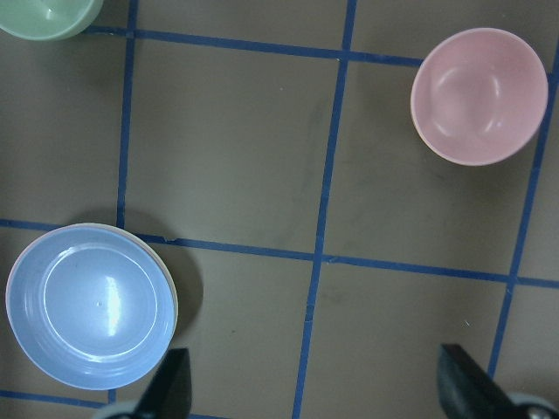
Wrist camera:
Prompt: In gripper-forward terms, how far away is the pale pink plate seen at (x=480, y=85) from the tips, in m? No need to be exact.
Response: 0.30m

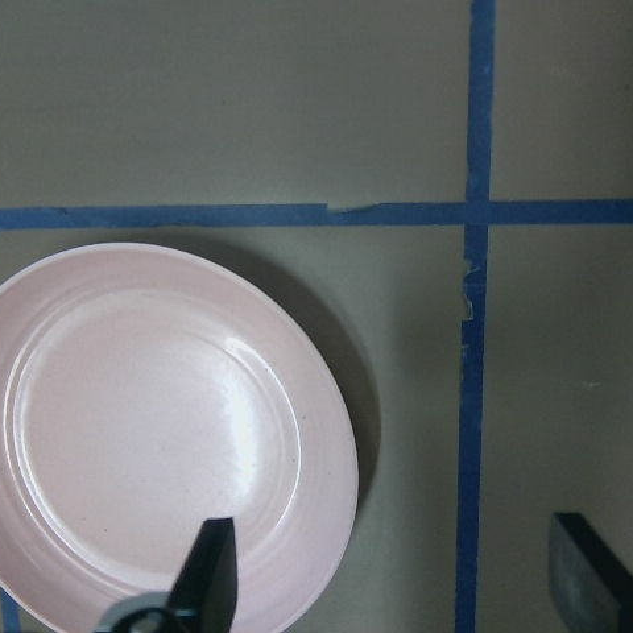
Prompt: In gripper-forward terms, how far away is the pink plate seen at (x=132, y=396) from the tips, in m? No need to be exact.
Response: 0.14m

